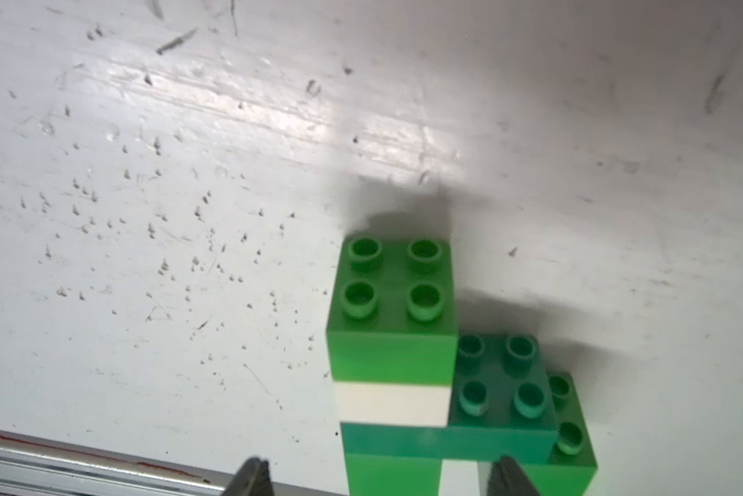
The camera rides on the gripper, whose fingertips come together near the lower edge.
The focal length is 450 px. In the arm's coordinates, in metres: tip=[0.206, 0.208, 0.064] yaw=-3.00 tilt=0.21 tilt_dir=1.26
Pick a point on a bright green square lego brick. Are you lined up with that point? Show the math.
Bright green square lego brick: at (394, 313)
Going straight down, the gripper lands at: (392, 375)
Gap right in the image ≈ 0.000 m
Gap up in the image ≈ 0.015 m
Image right, in the arm's axes = (cos(yaw), sin(yaw)) = (cos(-3.00), sin(-3.00)) = (-0.990, -0.141)
Image up, in the arm's axes = (-sin(yaw), cos(yaw)) = (0.141, -0.990)
Move = gap right · image right + gap up · image up = 0.000 · (-0.990, -0.141) + 0.015 · (0.141, -0.990) = (0.002, -0.015) m
Goal = tip + move = (0.206, 0.208) + (0.002, -0.015) = (0.208, 0.193) m
Length of the move = √(0.002² + (-0.015)²) = 0.015 m
Lined up (within 0.02 m)? 0.015 < 0.02, so yes
